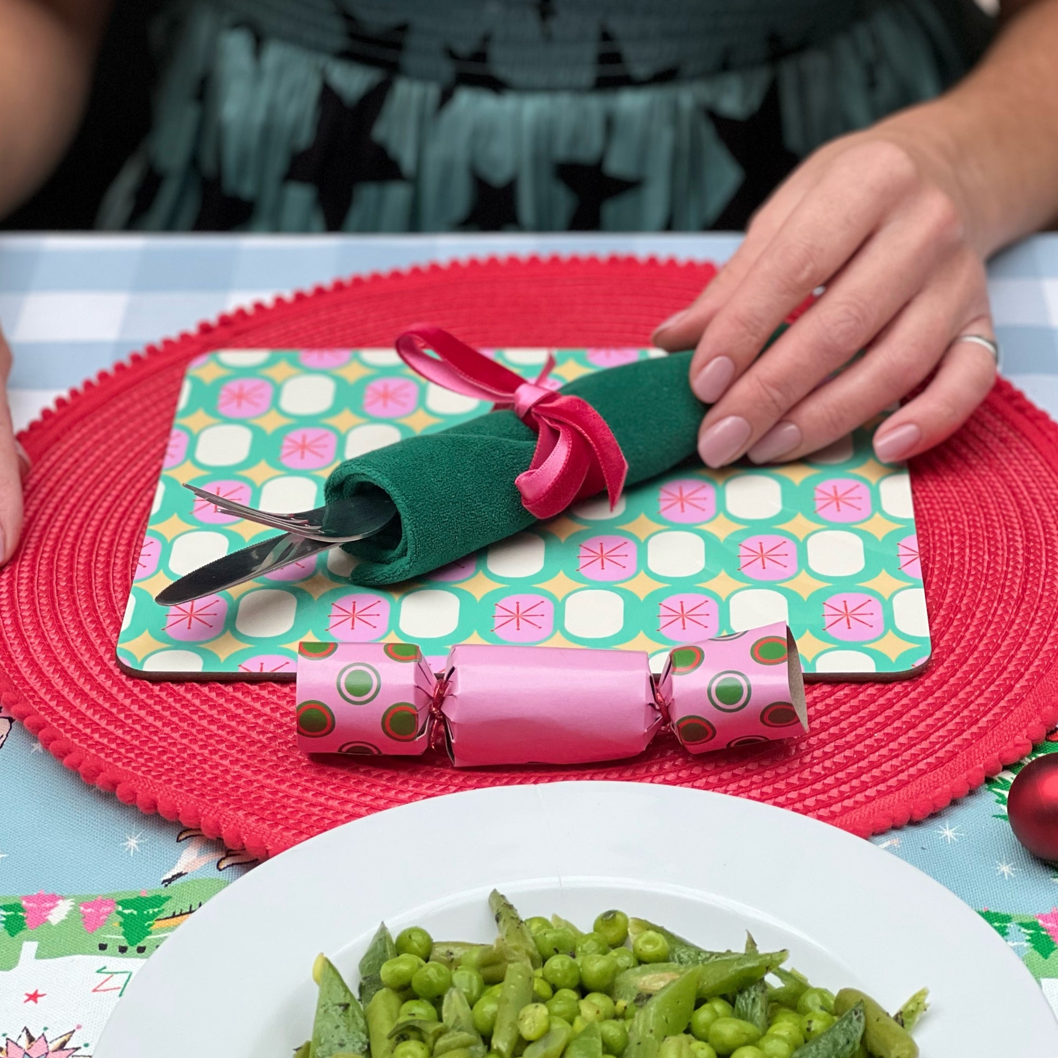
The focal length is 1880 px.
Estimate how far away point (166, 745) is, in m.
0.627
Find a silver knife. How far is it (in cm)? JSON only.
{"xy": [241, 566], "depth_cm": 65.4}
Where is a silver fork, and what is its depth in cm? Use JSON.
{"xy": [317, 517], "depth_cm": 67.7}
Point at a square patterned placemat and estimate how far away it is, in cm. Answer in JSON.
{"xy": [530, 576], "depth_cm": 68.7}
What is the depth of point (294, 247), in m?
0.906
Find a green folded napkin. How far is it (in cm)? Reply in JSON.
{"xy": [491, 460], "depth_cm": 69.3}
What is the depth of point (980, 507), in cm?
72.1
